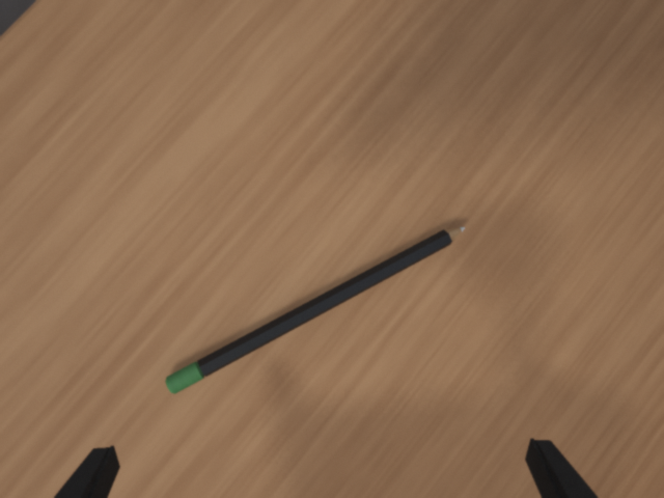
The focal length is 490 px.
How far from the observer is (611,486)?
262 mm

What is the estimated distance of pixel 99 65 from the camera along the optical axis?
0.191m

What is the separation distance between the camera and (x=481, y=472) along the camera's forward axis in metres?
0.243

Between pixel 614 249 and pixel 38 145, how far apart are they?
0.877ft

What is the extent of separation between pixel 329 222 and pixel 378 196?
0.99 inches

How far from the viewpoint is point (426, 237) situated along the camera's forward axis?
0.748 feet

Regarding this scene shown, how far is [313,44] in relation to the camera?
0.210 m

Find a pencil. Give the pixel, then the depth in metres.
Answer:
(308,311), 0.209 metres

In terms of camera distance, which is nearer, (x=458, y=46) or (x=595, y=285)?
(x=458, y=46)

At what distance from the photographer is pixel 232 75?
20.3 cm

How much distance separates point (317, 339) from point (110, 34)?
14.9 cm

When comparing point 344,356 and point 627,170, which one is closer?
point 344,356

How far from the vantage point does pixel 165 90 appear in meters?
0.198

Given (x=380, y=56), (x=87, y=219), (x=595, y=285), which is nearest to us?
(x=87, y=219)

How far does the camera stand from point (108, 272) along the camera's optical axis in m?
0.197

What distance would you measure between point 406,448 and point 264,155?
0.491 feet

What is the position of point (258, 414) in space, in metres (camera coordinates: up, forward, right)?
(-0.072, 0.215, -0.032)

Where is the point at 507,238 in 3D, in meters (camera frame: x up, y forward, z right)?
(0.005, 0.238, 0.085)
